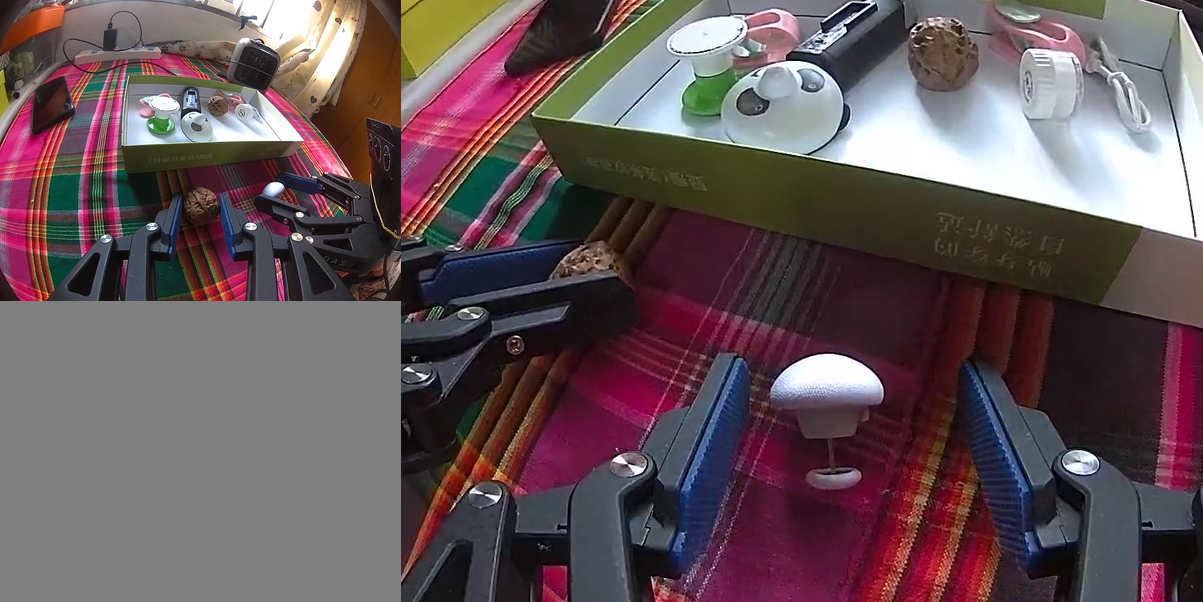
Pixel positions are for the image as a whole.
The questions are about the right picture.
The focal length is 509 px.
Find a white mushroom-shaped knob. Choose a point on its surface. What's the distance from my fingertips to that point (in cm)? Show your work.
Where the fingertips would meet: at (853, 378), depth ≈ 12.9 cm
White mushroom-shaped knob: at (825, 400), depth ≈ 10.4 cm
Forward = object depth − fingertip depth = 10.4 − 12.9 = -2.5 cm
Right of the fingertips ≈ -0.6 cm
Down from the fingertips ≈ -0.2 cm
Distance = √(forward² + right² + down²) = √((-2.5)² + (-0.6)² + (-0.2)²) = 2.6 cm
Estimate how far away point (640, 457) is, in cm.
7.8
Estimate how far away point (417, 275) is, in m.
0.12
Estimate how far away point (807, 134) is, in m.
0.18
